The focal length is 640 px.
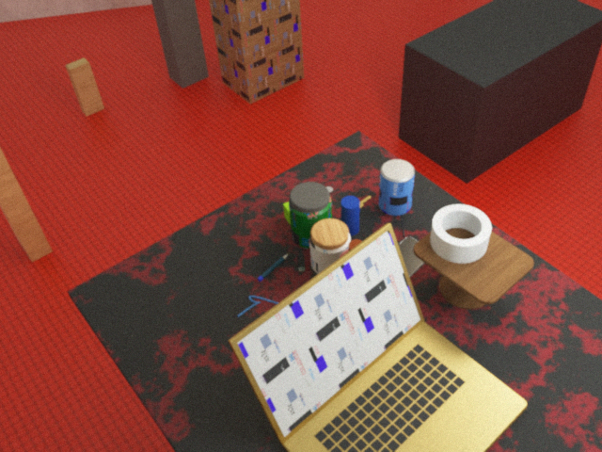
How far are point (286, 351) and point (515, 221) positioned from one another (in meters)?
1.518

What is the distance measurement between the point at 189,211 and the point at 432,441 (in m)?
1.579

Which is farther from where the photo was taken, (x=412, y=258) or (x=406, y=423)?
(x=412, y=258)

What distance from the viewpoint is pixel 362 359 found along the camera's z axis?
114.3 centimetres

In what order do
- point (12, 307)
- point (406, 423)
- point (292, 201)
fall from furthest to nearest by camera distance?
point (12, 307) → point (292, 201) → point (406, 423)

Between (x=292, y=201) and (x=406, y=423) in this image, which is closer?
(x=406, y=423)

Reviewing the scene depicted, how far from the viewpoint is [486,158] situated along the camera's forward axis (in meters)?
2.443

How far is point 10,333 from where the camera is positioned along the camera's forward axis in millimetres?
2090

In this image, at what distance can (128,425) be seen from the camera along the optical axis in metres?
1.844

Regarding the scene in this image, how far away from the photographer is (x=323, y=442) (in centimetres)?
106.6

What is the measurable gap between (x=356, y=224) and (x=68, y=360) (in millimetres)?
1134

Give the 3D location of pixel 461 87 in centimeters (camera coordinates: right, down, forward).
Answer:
(56.3, -48.7, 222.5)

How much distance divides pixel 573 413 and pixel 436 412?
0.772ft

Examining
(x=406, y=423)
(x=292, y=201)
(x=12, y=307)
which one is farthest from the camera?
(x=12, y=307)

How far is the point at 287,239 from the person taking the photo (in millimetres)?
1404

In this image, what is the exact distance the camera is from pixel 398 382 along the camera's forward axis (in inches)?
44.60

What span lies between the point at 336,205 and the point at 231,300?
13.54 inches

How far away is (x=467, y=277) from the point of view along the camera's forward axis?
1.173 m

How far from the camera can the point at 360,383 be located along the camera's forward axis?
3.730 feet

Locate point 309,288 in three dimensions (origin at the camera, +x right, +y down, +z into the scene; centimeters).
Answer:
(1.5, 10.3, 105.3)

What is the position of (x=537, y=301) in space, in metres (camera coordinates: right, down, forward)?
(0.468, 0.150, 1.252)

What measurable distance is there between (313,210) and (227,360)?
341mm
